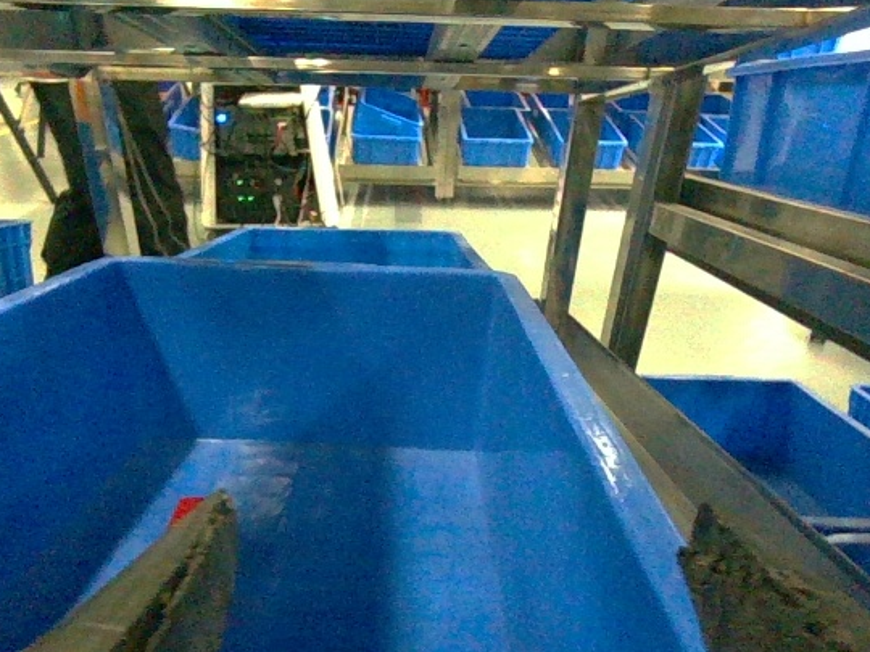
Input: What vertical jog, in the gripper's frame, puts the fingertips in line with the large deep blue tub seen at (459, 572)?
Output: 0.268 m down
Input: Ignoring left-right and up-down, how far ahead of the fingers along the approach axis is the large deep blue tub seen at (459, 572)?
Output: approximately 0.233 m
